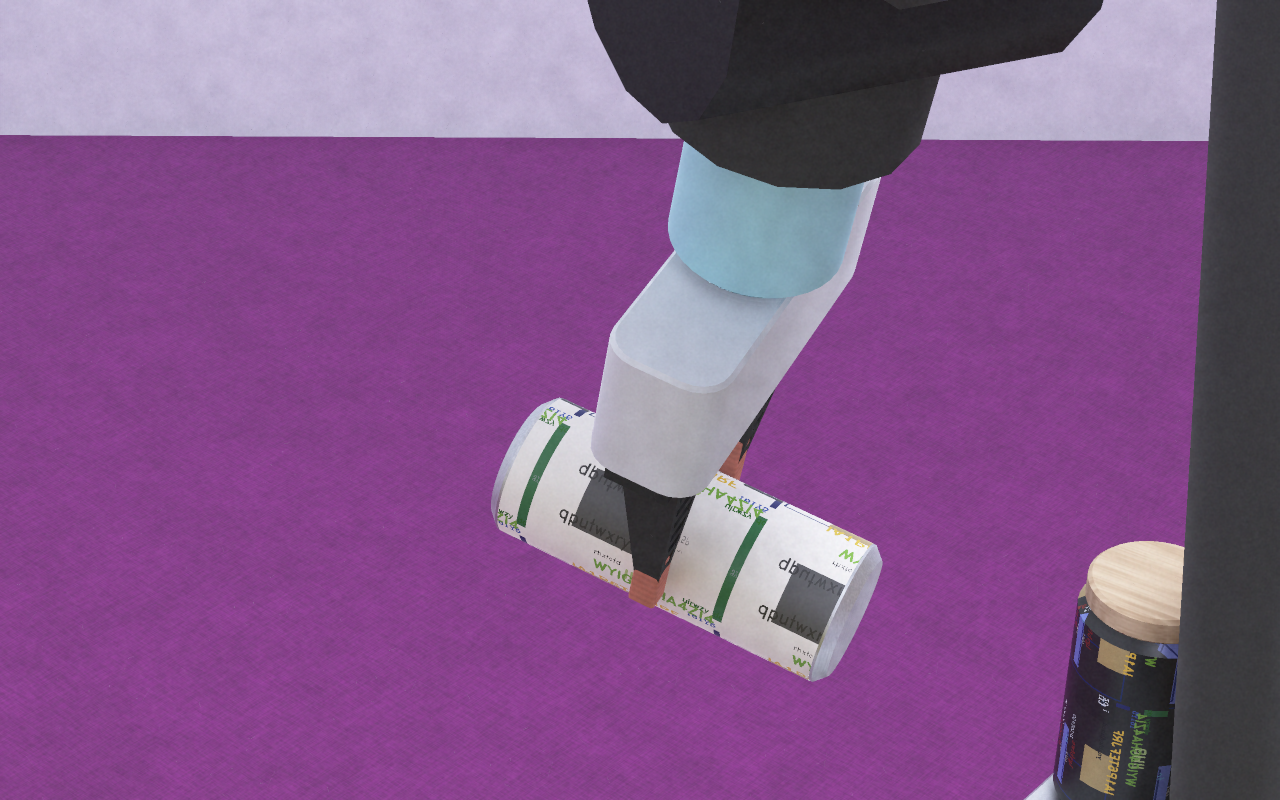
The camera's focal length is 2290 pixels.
Distance to the jar at (1122, 677) exceeds distance to the can at (720, 557) by how much?
Answer:
About 0.37 metres.
What depth does the camera see point (359, 125) at?
Answer:
About 3.60 metres.
point (375, 778) vs point (200, 517), which is further away
Answer:
Point (200, 517).
